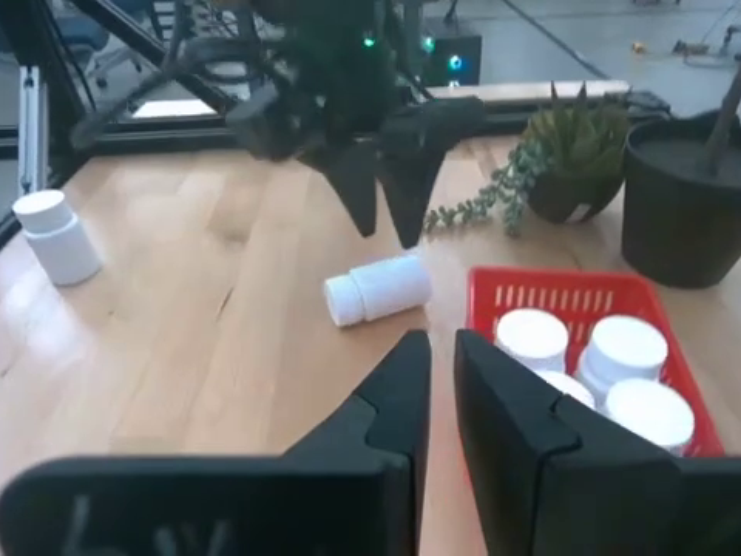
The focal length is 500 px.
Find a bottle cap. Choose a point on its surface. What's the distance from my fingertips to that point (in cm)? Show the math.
Where the fingertips would meet: pixel (446, 362), depth: about 10.9 cm
Bottle cap: pixel (43, 210), depth: about 37.8 cm
Forward = object depth - fingertip depth = 37.8 - 10.9 = 26.9 cm
Right of the fingertips: about -28.0 cm
Down from the fingertips: about -6.9 cm
Total distance = sqrt(forward^2 + right^2 + down^2) = sqrt(26.9^2 + (-28.0)^2 + (-6.9)^2) = 39.4 cm
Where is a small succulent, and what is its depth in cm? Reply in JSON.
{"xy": [571, 144], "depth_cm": 40.7}
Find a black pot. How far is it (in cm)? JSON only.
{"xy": [698, 215], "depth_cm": 34.3}
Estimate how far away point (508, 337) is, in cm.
25.6
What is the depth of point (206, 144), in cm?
61.8
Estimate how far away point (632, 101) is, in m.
0.655
